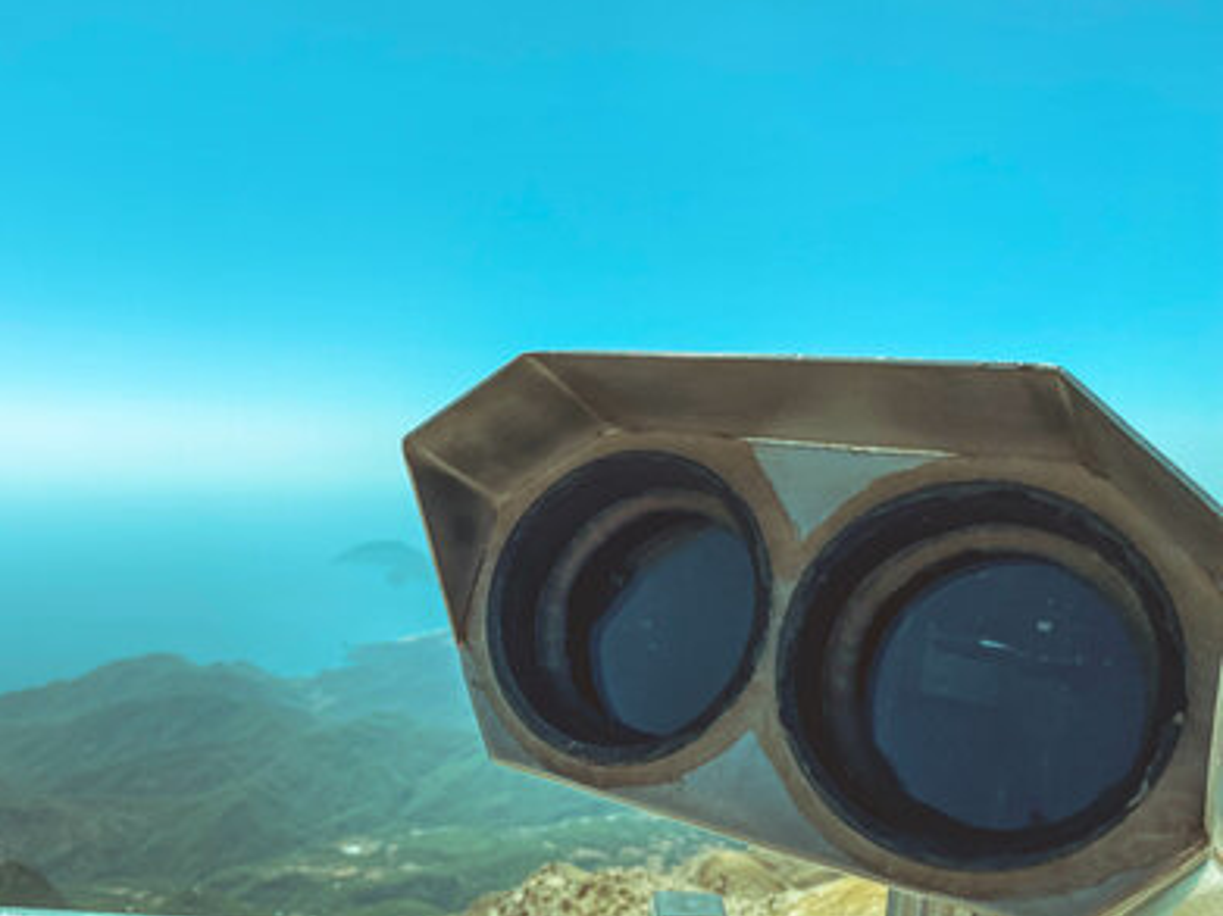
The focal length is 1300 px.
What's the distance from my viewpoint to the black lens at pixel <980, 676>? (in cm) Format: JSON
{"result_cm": 41.9}

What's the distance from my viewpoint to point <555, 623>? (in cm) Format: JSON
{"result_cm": 51.7}

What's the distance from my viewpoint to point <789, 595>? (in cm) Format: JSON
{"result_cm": 42.9}

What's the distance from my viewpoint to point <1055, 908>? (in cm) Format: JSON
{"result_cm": 36.8}

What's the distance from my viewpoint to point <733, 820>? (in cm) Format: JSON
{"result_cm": 43.0}

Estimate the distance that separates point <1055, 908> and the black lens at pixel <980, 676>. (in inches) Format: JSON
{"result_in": 3.1}

